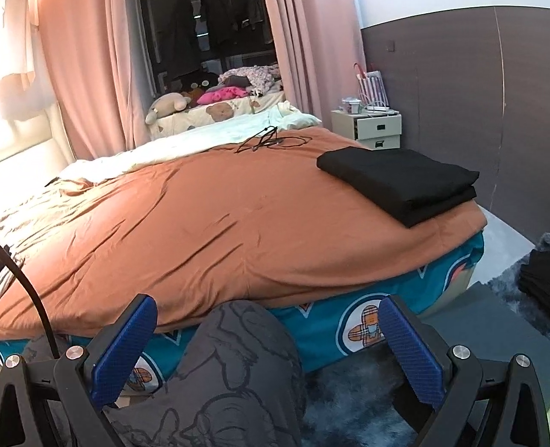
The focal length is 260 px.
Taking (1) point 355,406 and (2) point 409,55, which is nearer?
(1) point 355,406

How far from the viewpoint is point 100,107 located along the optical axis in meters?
1.385

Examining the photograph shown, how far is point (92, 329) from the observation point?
0.320m

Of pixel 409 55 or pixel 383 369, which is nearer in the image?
pixel 383 369

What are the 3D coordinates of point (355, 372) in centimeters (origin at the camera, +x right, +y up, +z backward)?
(21.4, -39.0, -61.1)

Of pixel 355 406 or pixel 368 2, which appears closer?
pixel 355 406

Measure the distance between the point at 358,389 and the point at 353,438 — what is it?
137 millimetres

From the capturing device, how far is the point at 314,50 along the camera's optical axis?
1884mm

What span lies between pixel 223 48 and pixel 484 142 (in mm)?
2181

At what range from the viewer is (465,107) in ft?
4.340

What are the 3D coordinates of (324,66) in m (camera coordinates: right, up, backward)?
(0.422, 1.307, -1.972)

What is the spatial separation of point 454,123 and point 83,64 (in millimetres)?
2491

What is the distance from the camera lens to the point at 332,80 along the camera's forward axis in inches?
80.24

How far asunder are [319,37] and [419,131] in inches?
43.91

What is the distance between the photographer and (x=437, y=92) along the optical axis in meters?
1.486

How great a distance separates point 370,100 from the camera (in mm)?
2054

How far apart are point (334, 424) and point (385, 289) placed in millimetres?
363

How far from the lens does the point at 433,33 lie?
4.136 ft

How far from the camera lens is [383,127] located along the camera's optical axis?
6.349 feet

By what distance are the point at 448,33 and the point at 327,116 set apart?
1.261 metres

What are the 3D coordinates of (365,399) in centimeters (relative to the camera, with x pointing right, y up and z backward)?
(22.8, -43.3, -53.8)
